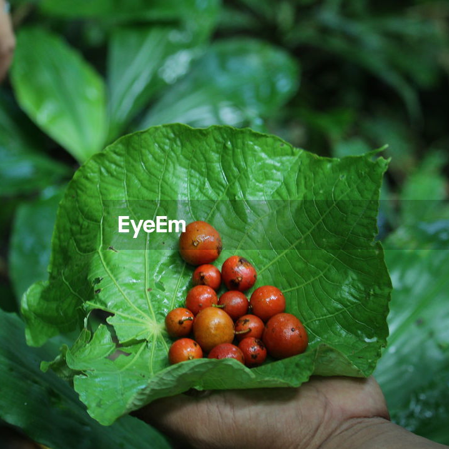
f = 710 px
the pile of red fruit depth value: 0.38 m.
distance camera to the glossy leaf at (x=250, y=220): 0.40 m.
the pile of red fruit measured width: 0.08 m.
